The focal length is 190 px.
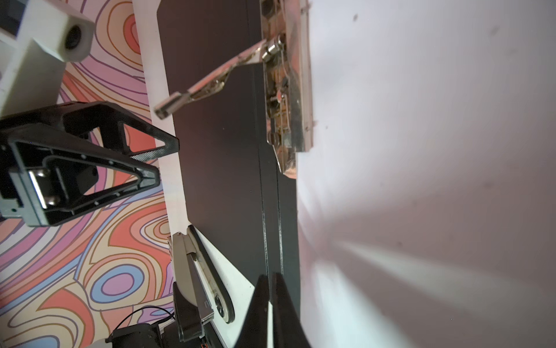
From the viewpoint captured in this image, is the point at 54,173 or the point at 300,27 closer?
the point at 300,27

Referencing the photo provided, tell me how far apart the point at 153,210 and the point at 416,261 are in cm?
65.4

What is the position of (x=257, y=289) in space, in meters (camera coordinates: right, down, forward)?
(-0.004, 0.045, 0.080)

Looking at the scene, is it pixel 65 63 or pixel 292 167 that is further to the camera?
pixel 65 63

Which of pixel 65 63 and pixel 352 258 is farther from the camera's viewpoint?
pixel 65 63

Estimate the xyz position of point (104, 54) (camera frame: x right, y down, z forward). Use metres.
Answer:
(-0.407, -0.275, 0.481)

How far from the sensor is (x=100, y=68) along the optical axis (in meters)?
0.480

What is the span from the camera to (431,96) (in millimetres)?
56

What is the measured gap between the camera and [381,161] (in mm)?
70

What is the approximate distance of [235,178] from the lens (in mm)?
173

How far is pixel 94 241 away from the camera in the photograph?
513mm

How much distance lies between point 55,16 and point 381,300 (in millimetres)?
253

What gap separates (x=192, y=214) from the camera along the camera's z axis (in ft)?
1.046

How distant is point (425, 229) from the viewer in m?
0.066

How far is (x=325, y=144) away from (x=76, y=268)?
27.68 inches

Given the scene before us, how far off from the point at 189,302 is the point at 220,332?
10.6cm

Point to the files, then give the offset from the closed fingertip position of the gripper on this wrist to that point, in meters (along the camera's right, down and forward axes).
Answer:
(223, 139), offset (-0.041, -0.079, 0.086)

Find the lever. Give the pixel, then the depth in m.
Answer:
[208,84], 0.087 m

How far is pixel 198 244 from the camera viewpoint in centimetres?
30.8
